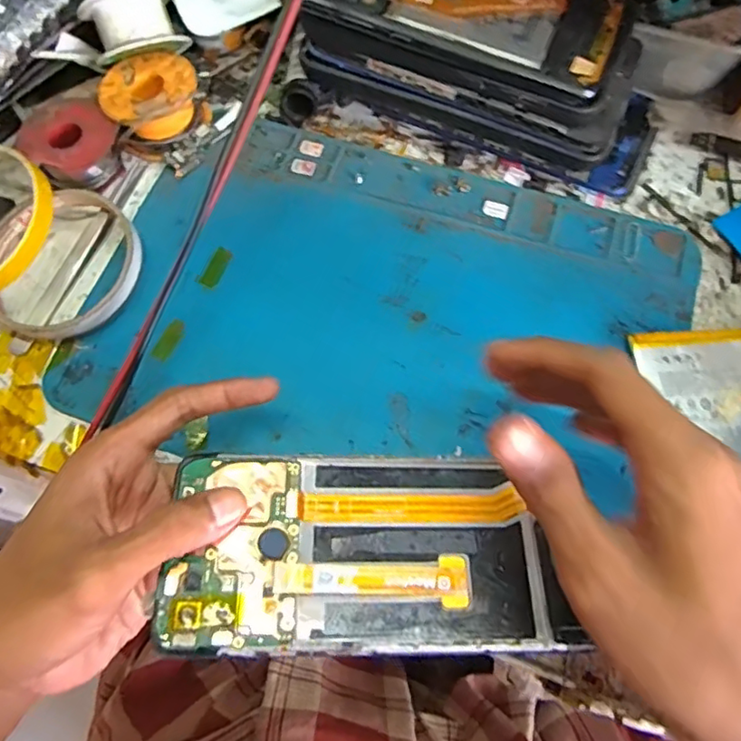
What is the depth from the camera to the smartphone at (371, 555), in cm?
21.8
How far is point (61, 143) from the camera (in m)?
0.319
